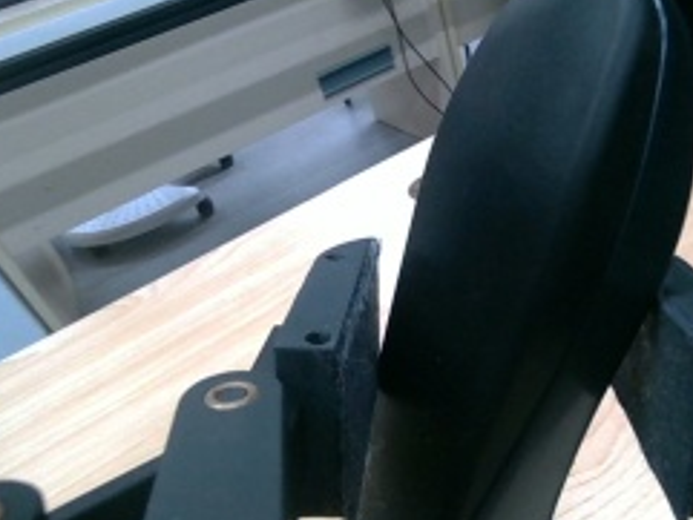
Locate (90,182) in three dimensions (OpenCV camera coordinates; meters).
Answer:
(-0.547, -0.169, 1.434)

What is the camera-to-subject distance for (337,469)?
7.9 cm

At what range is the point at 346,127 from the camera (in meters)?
2.228

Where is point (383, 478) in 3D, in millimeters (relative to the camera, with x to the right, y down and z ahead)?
(6, 34, 96)

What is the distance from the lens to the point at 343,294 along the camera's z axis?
0.292ft

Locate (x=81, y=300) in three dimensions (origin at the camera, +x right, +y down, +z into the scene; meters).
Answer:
(-0.713, 0.109, 1.814)

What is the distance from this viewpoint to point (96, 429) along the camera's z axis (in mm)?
414

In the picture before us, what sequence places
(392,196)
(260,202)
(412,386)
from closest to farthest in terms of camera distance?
1. (412,386)
2. (392,196)
3. (260,202)

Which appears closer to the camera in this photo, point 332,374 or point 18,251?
point 332,374

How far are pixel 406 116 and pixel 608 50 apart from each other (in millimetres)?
1959

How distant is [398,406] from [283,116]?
1.539 m

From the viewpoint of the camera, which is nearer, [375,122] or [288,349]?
[288,349]

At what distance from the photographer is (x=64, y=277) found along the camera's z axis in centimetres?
188.5

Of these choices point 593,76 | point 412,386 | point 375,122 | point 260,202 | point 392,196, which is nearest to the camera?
point 593,76

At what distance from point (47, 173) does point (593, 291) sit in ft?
4.809

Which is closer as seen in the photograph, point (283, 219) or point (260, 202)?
point (283, 219)

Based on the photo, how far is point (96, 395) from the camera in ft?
1.453

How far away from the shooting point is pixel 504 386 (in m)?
0.078

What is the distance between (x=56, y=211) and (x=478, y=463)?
1485mm

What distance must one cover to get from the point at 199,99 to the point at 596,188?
4.885 feet

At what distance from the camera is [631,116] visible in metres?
0.068

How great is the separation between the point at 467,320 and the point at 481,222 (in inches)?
0.52

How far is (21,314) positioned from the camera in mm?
1415
